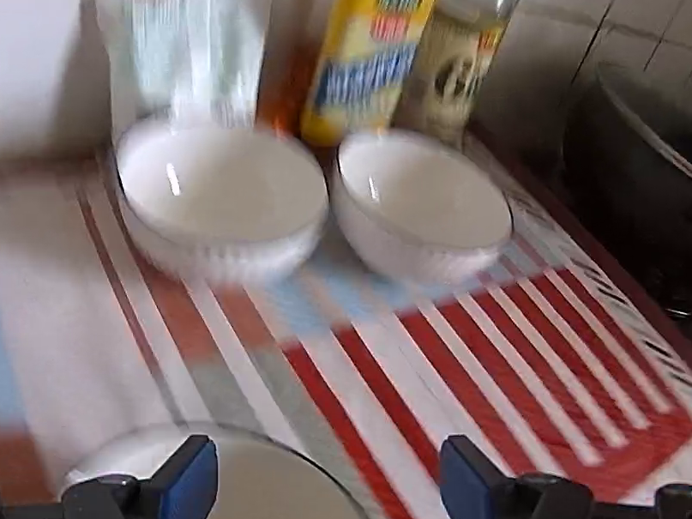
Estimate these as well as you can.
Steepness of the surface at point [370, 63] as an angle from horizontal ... 87 degrees
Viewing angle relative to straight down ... 50 degrees
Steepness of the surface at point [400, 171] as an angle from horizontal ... 46 degrees
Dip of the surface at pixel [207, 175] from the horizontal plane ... 42 degrees
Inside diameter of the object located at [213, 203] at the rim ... 107 mm
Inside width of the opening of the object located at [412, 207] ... 108 mm
